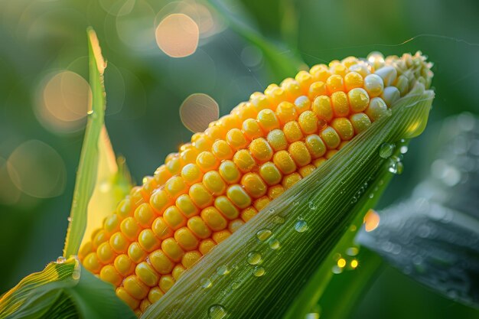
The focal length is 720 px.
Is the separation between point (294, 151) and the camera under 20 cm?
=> No.
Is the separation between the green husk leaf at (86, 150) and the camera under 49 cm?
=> Yes.
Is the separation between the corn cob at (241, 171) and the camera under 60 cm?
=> Yes.
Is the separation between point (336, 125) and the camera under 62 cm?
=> Yes.
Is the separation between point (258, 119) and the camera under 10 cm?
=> No.
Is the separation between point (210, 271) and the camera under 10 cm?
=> No.
